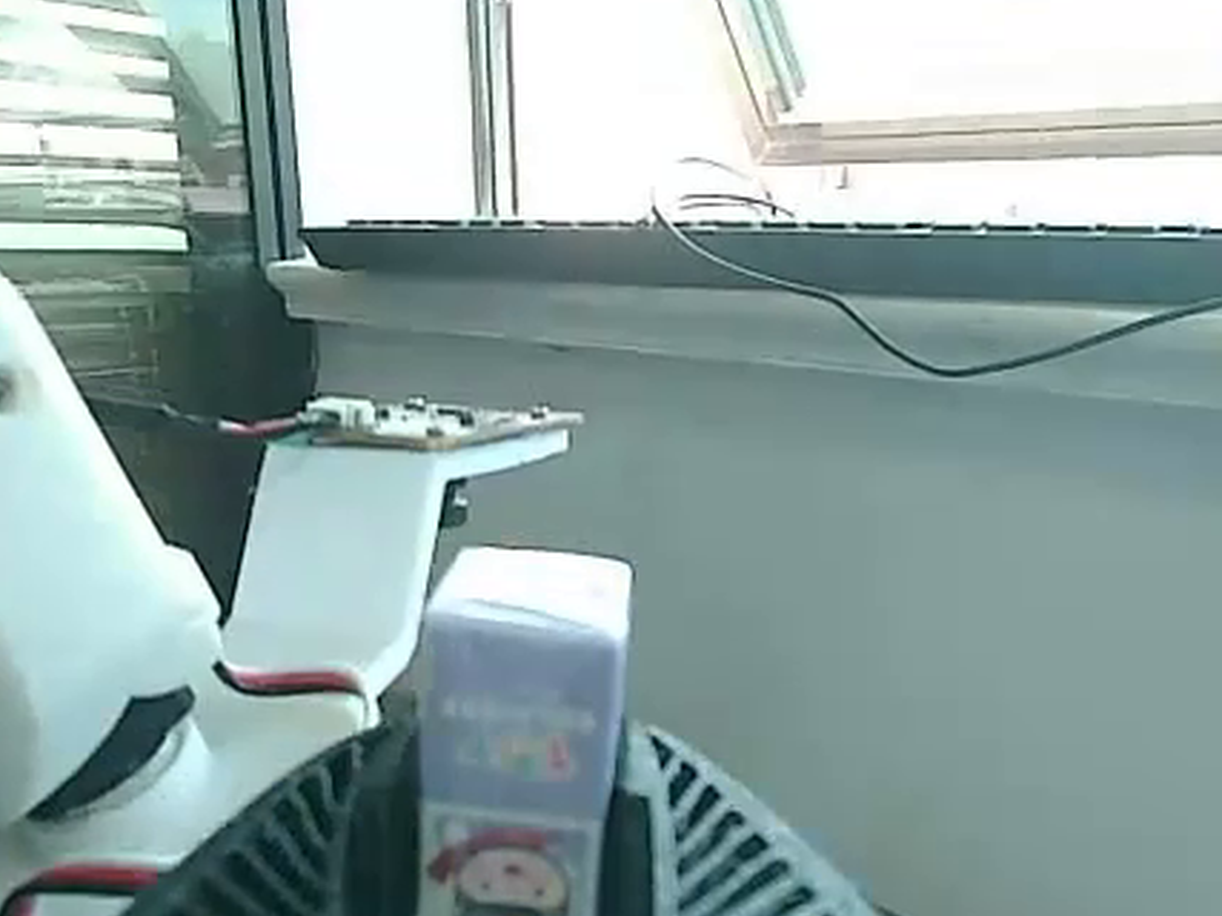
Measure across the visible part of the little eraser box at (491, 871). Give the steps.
Physical span ≈ 1.6 cm
Edge pixels: (421, 868), (598, 878)
Apparent span = sqrt((598 - 421)^2 + (878 - 868)^2) = 177 px
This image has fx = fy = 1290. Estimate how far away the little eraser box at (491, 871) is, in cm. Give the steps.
Distance from the camera = focal length * physical span / apparent span = 1290 * 1.6 / 177 = 11.7 cm
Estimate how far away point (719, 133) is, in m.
1.030
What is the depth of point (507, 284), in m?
0.611
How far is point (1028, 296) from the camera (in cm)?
43.9
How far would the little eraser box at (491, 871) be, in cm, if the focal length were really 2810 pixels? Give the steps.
Distance from the camera = focal length * physical span / apparent span = 2810 * 1.6 / 177 = 25.4 cm
